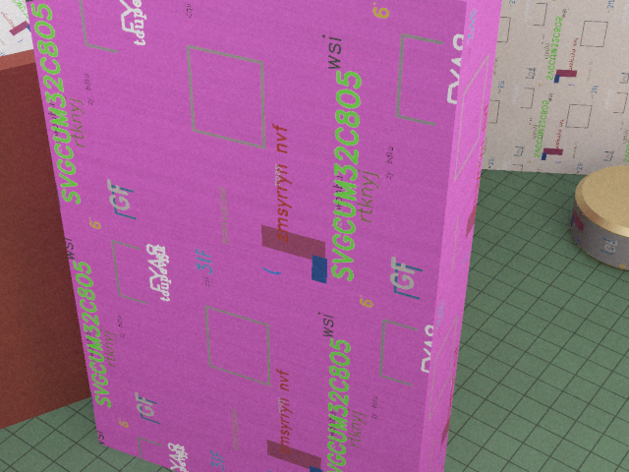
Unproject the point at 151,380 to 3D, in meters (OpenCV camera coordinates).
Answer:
(-0.083, 0.073, 0.554)

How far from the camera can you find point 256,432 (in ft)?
1.783

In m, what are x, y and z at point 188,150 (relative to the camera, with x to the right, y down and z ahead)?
(-0.053, -0.035, 0.454)

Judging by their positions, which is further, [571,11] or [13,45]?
[571,11]

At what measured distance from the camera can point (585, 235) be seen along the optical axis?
2.410ft

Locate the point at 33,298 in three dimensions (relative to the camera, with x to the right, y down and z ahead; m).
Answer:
(-0.148, 0.033, 0.575)

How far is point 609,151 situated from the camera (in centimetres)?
80.6

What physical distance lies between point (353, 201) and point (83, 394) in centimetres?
27.0

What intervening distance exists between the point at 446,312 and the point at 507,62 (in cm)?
34.2

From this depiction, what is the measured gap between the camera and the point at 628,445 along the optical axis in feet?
2.000

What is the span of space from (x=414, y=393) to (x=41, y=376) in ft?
0.767

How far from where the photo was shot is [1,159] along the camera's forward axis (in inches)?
20.48

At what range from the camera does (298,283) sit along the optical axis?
1.548ft

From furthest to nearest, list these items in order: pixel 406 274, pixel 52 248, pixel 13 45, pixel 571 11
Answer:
pixel 571 11
pixel 13 45
pixel 52 248
pixel 406 274

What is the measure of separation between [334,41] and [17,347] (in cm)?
28.8

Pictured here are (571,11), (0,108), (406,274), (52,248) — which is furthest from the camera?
(571,11)

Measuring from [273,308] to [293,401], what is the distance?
0.057 meters

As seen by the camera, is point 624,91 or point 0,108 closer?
point 0,108

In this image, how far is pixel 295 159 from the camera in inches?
17.05

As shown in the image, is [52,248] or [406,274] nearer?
[406,274]

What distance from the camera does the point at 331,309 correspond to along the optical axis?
0.473 metres

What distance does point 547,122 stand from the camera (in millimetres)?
795

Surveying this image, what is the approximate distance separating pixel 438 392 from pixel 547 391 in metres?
0.157
